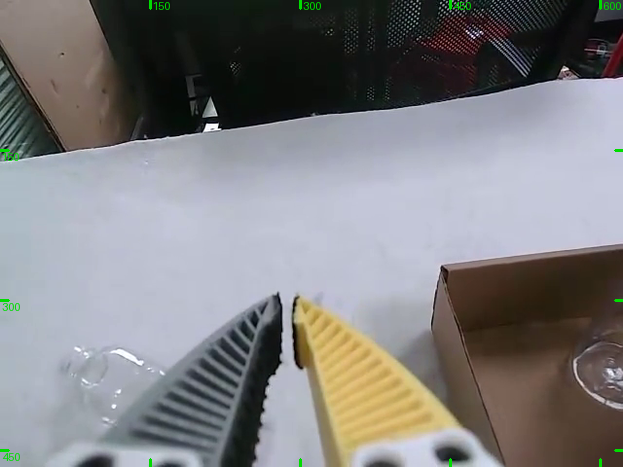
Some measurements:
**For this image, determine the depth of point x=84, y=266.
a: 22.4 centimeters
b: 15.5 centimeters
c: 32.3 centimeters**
c

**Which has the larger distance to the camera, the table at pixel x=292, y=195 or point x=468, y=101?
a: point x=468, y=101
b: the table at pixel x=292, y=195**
a

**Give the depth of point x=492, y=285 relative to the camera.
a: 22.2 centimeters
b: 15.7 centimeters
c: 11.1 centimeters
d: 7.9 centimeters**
a

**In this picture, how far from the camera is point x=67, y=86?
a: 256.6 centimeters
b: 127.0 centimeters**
b

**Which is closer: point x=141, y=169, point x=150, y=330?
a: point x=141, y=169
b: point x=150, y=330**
b

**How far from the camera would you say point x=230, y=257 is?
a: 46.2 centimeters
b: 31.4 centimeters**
b

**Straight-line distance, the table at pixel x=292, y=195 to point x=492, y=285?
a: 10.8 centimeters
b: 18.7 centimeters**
b

